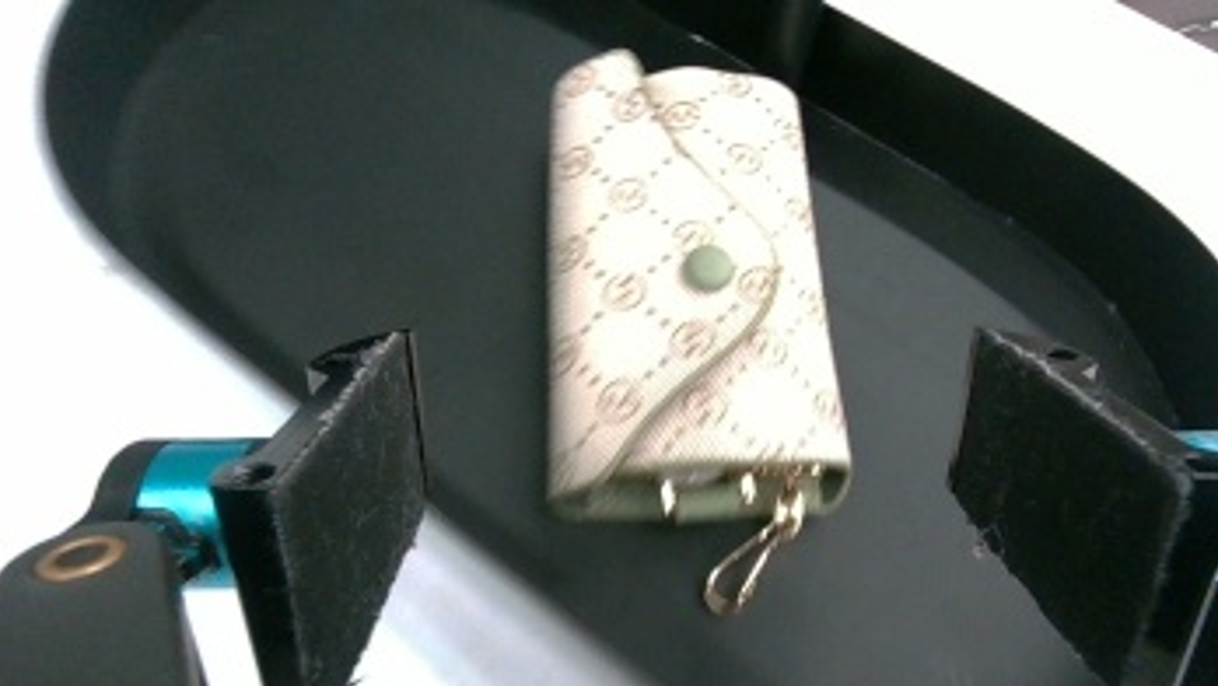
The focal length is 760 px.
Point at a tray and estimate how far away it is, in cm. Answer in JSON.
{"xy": [299, 145], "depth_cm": 20.2}
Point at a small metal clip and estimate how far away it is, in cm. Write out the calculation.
Position in the image: (750, 554)
Edge pixels: (712, 607), (803, 496)
Size in the image = √((803 − 712)² + (607 − 496)²) = 144 px
Actual size ≈ 3.0 cm
Distance from the camera = focal length × actual size ÷ size in the image = 760 × 3.0 ÷ 144 = 15.8 cm
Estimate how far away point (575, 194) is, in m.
0.167
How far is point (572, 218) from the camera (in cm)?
16.5
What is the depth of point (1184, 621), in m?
0.077
